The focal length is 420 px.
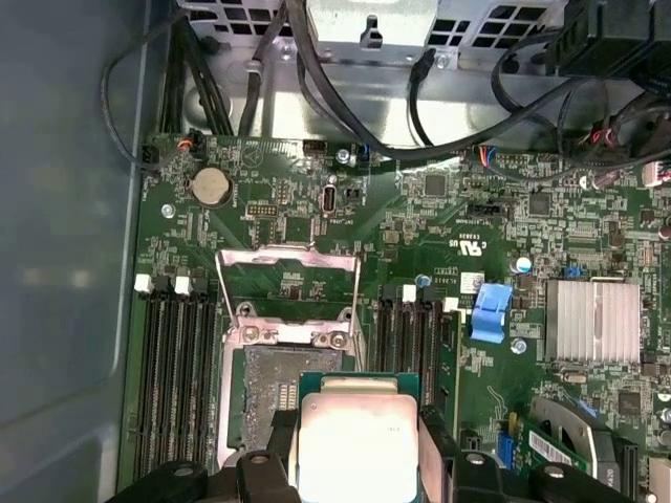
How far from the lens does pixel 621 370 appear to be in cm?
22.2

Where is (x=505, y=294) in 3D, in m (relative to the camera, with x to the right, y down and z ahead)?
(0.091, 0.021, 0.218)

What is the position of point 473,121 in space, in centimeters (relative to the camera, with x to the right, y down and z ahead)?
(8.3, -8.0, 24.5)

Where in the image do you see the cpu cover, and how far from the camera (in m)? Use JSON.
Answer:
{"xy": [288, 258], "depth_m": 0.226}

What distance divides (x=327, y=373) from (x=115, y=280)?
127mm

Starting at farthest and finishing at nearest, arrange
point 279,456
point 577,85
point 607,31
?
1. point 577,85
2. point 607,31
3. point 279,456

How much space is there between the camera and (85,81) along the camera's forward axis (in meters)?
0.18

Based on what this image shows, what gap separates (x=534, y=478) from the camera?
0.10 metres

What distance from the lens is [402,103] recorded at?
24.6 cm

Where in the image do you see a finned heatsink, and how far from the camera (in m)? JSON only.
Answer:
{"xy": [592, 319], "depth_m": 0.214}

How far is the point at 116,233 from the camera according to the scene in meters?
0.21

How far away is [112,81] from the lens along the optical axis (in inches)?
7.80

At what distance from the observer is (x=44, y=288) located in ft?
0.52

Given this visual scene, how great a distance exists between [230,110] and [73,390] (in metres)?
0.17

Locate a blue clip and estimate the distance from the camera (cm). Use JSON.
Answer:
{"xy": [491, 310], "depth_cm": 22.1}

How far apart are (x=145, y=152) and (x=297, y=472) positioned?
0.18 meters

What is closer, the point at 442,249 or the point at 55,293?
the point at 55,293

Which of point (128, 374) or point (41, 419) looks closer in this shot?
point (41, 419)

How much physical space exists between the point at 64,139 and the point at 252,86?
0.12 meters

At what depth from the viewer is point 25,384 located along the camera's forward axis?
0.15m
